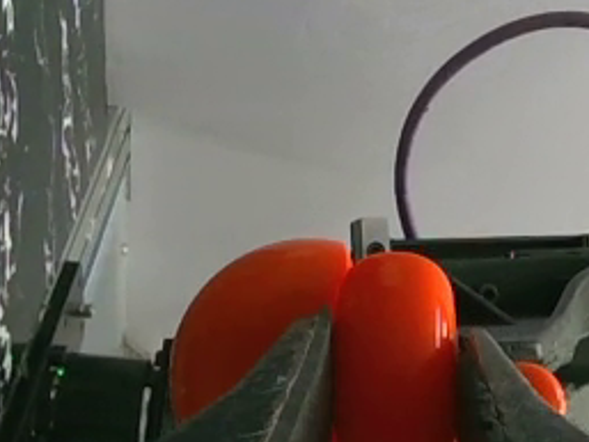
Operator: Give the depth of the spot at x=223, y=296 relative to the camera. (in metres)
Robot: About 0.156 metres.
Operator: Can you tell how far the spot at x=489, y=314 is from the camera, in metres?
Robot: It's roughly 0.229 metres from the lens.
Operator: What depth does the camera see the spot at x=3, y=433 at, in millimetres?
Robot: It's about 487 millimetres away.
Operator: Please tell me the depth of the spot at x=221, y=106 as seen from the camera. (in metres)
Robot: Estimated at 0.746 metres.
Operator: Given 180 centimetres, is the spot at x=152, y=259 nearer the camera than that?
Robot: yes
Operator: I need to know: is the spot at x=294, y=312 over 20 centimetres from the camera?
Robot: no
